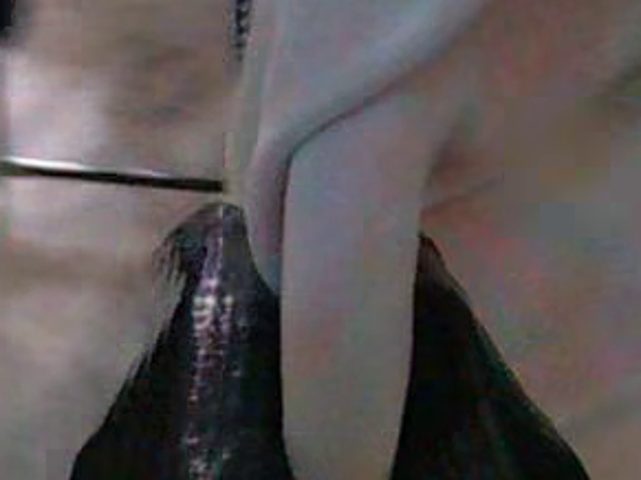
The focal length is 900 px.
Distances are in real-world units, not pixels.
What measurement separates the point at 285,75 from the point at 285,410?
25 mm

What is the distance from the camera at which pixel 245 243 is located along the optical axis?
0.070m

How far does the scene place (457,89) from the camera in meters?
0.074

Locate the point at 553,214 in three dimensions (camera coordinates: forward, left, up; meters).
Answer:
(0.109, -0.027, 0.003)

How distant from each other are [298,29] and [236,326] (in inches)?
0.89

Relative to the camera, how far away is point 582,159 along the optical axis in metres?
0.110

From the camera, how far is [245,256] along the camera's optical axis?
0.069m

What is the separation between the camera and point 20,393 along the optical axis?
0.809m

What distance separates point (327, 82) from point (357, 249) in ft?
0.041

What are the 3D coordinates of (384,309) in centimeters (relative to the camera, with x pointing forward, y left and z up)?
(6.4, -0.4, -0.5)

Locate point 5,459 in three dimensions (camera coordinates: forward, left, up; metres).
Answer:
(0.771, 0.278, -0.193)

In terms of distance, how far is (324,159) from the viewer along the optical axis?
6.4 centimetres

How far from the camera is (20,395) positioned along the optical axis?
807 millimetres

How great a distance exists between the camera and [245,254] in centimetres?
6.9

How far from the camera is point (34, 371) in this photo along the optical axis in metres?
0.822
